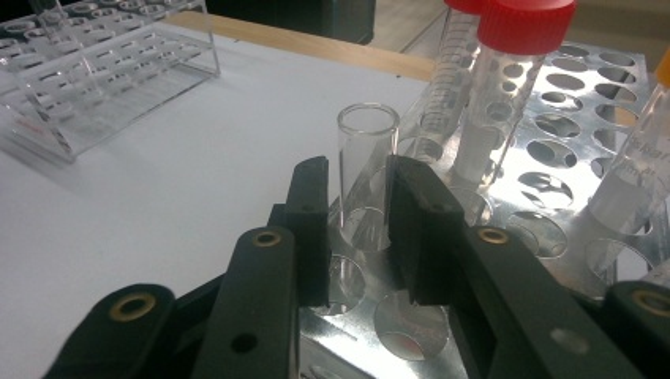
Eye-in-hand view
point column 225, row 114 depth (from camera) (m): 0.29
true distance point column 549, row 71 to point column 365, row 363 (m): 0.19
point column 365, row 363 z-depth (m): 0.08
